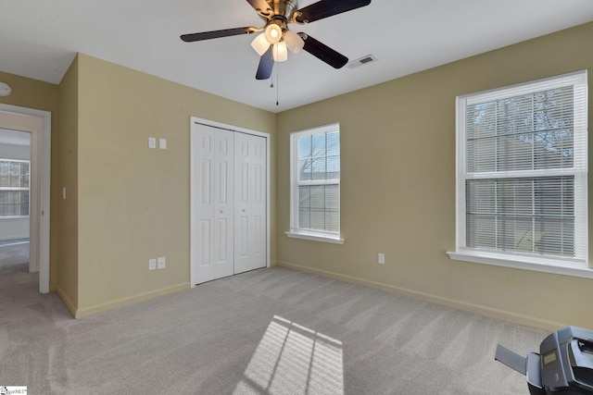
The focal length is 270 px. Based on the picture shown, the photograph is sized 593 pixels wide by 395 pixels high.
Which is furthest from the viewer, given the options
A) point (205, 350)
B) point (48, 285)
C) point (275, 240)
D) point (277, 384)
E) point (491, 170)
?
point (275, 240)

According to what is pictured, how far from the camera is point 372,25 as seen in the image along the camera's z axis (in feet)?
7.45

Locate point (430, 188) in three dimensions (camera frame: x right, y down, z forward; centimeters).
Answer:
(149, -10, 306)

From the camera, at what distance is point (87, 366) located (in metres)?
1.91

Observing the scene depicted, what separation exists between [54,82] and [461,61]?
4.69 metres

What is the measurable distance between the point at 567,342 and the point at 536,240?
70.3 inches

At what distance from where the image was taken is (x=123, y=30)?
2338mm

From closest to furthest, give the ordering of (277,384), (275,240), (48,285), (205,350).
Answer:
(277,384) → (205,350) → (48,285) → (275,240)

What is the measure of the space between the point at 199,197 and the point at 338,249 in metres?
2.03

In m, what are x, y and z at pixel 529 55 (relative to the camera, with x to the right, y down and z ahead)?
(2.11, -1.28, 2.49)

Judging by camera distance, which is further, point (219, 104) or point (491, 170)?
point (219, 104)

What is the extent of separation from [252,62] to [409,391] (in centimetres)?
310

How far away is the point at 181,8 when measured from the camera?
206 centimetres

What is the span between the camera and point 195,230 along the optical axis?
3.63m

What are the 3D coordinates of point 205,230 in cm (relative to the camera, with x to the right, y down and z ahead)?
(-124, 45, 375)

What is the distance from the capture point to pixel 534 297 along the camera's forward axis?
2.47 m

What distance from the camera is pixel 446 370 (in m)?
1.88

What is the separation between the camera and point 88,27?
7.52 feet

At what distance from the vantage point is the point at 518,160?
2.61 metres

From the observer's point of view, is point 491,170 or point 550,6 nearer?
point 550,6

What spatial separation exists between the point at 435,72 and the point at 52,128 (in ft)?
14.9

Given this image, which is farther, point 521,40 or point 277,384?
point 521,40

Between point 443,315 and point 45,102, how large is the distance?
507cm
